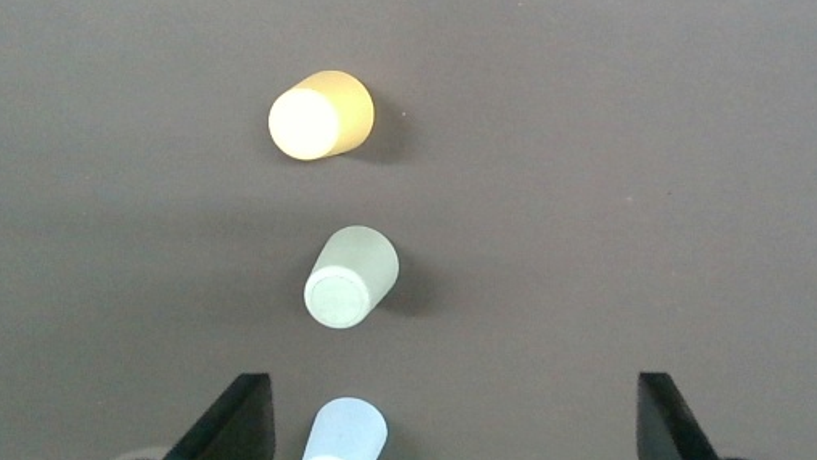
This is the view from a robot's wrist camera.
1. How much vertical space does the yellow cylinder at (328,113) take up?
approximately 0.088 m
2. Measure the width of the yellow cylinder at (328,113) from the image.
approximately 0.064 m
